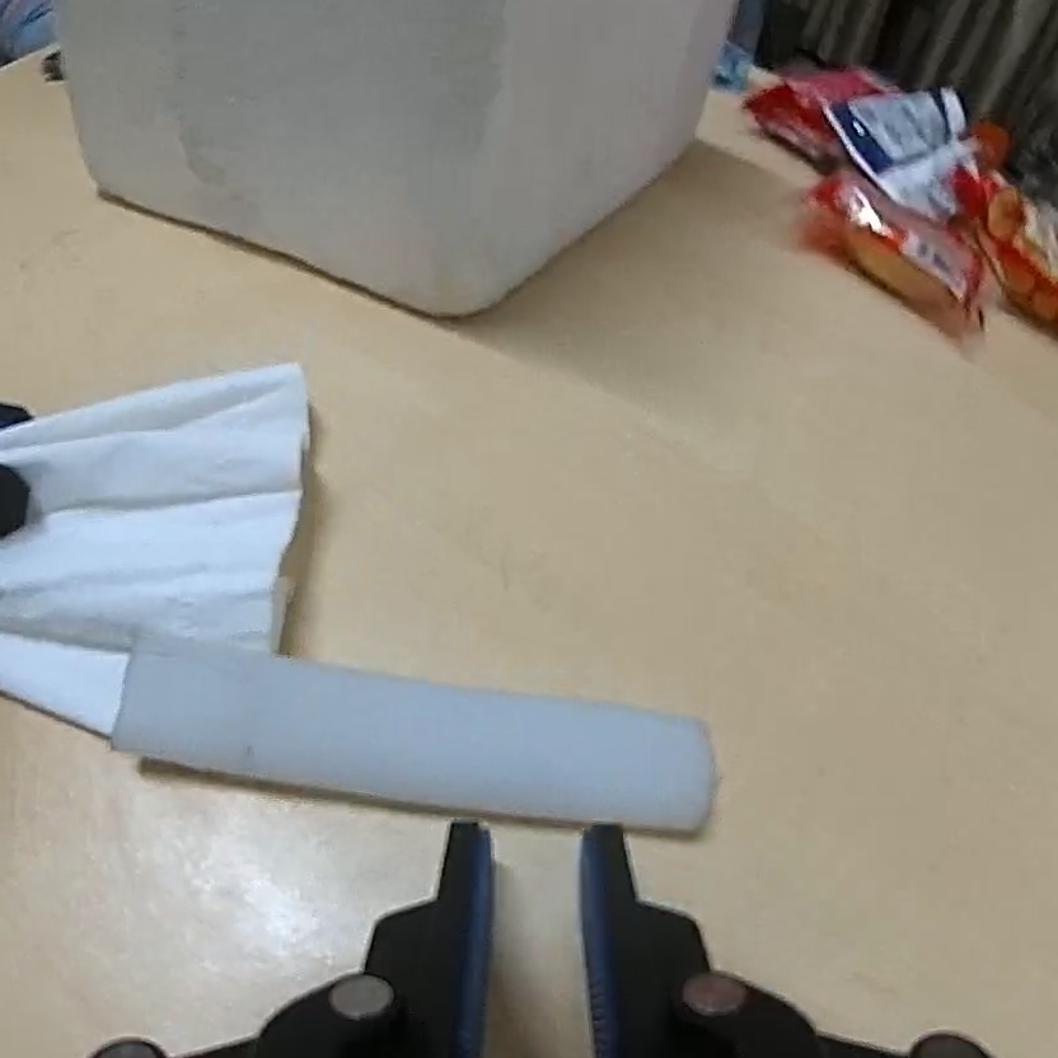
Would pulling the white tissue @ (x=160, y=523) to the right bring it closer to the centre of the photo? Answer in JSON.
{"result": "yes"}
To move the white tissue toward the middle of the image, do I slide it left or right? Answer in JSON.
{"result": "right"}
